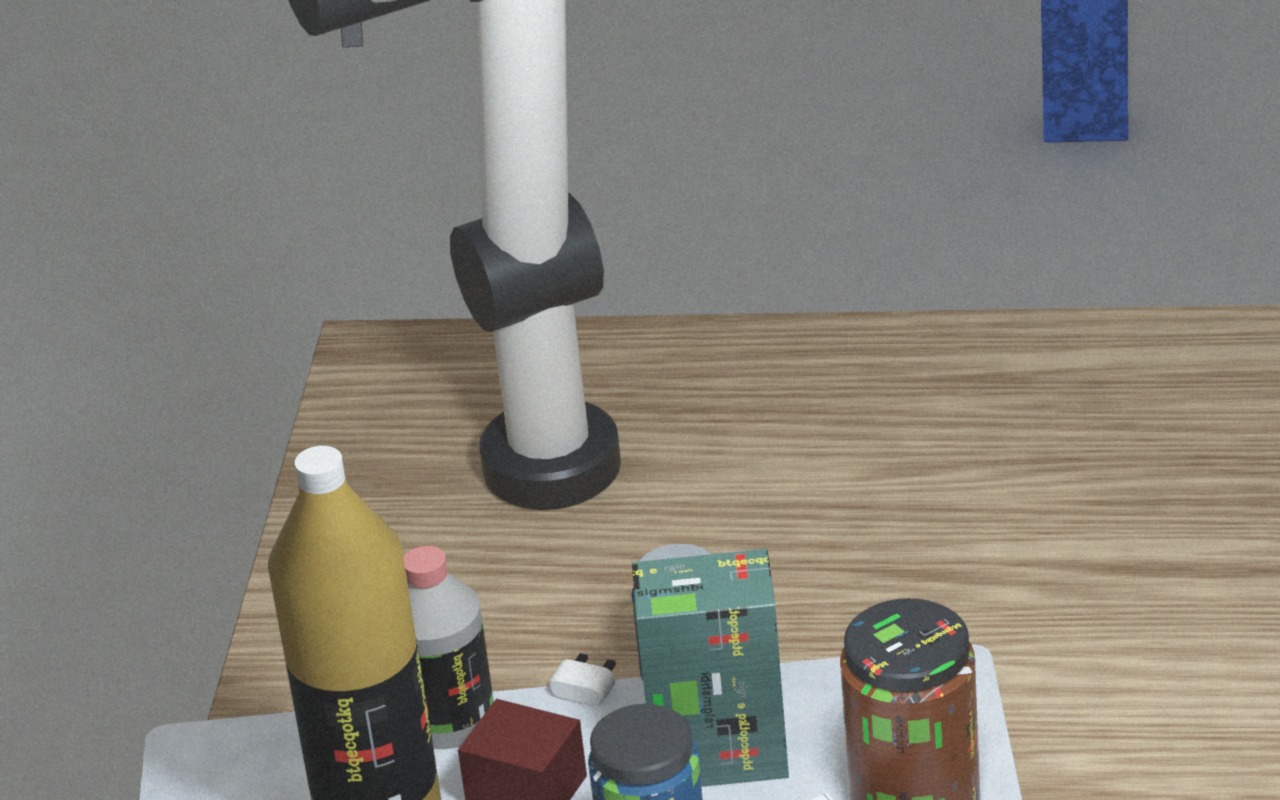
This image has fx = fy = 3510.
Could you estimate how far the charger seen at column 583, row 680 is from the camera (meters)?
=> Around 2.50m
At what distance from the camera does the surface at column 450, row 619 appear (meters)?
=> Around 2.42m
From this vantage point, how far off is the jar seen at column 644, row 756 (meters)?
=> Around 2.26m
